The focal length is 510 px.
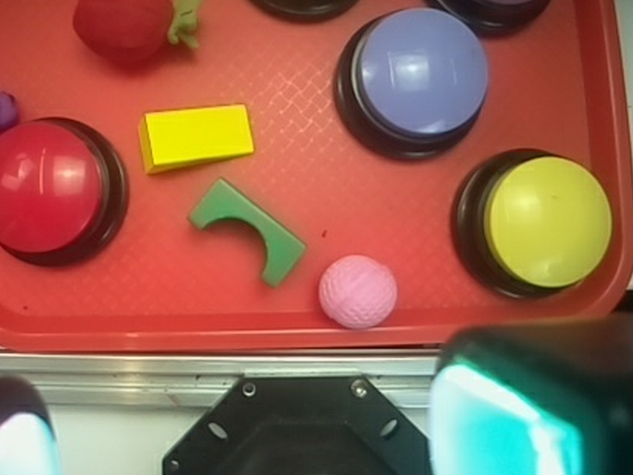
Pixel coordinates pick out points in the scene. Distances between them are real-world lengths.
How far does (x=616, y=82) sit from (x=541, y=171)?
0.286 feet

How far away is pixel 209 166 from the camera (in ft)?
0.959

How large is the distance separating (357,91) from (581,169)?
0.135 m

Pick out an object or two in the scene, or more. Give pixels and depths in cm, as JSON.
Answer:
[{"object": "green stem", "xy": [185, 19], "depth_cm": 27.2}, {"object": "green arch block", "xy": [260, 219], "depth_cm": 28.1}, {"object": "flat red plastic tray", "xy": [277, 314], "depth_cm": 29.3}, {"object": "pink dimpled ball", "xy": [357, 291], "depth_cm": 28.3}, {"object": "yellow block", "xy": [197, 137], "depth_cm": 28.2}]

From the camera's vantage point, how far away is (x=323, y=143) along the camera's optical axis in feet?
0.992

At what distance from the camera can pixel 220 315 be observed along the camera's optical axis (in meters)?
0.289

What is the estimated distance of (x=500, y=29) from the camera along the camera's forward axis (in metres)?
0.314

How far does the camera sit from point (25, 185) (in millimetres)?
244

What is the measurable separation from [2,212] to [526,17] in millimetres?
322

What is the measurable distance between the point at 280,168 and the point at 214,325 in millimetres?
99

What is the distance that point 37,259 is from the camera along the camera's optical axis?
0.862ft

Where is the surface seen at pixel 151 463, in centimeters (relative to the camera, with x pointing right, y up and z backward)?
(-9.3, -13.0, -27.9)

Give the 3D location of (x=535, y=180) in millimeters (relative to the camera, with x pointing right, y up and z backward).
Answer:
(121, 31, -291)

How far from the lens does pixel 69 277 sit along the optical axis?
27.8 cm

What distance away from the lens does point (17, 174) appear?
243 mm
